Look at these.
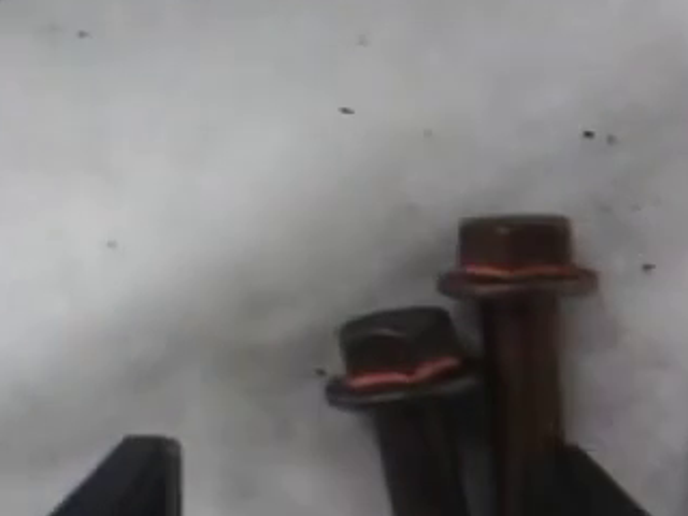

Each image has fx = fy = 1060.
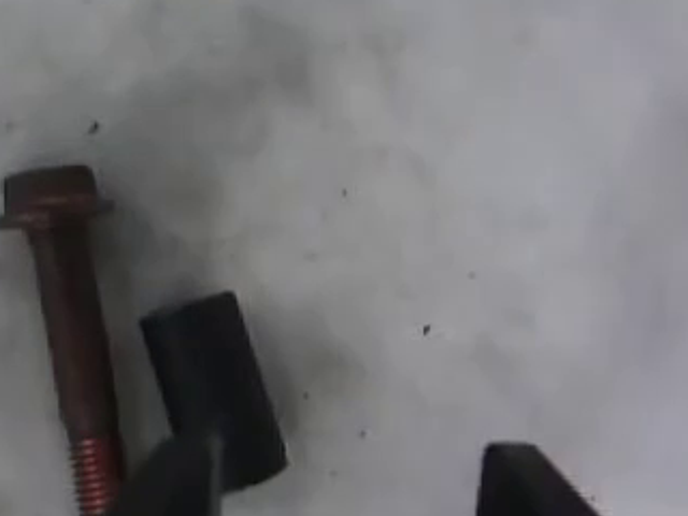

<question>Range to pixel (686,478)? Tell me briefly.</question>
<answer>Pixel (686,478) sits about 8.8 inches away.</answer>
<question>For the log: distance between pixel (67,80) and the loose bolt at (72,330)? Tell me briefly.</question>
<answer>About 1.9 inches apart.</answer>
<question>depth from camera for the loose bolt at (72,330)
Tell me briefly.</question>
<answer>Its depth is about 7.2 inches.</answer>
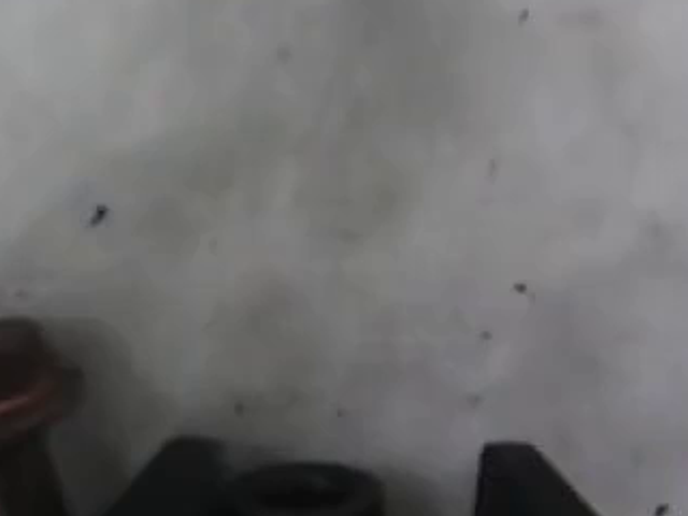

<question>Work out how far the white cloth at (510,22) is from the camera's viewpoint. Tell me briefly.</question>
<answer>Its depth is about 4.7 inches.</answer>
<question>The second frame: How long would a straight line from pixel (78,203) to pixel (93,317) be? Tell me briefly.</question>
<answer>Looks like 0.8 inches.</answer>
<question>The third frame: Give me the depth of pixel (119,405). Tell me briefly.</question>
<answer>It's roughly 4.7 inches from the lens.</answer>
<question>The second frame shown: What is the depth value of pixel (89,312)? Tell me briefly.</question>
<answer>Close to 7.3 inches.</answer>
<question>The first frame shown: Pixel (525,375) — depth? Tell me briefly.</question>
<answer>Around 5.3 inches.</answer>
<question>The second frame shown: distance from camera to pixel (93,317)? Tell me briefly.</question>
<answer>7.4 inches or so.</answer>
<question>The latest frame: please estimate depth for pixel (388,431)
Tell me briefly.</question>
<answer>Its depth is about 4.9 inches.</answer>
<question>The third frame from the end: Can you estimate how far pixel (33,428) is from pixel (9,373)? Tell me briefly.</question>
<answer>0.3 inches</answer>
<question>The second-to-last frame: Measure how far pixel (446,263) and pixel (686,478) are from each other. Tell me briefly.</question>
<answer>Estimated: 2.7 inches.</answer>
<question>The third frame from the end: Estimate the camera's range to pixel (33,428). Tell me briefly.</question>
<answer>About 5.5 inches.</answer>
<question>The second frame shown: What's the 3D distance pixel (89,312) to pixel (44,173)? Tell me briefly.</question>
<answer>The distance is about 1.0 inches.</answer>
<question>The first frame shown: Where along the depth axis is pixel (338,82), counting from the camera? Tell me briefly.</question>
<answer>The camera is 5.7 inches from pixel (338,82).</answer>
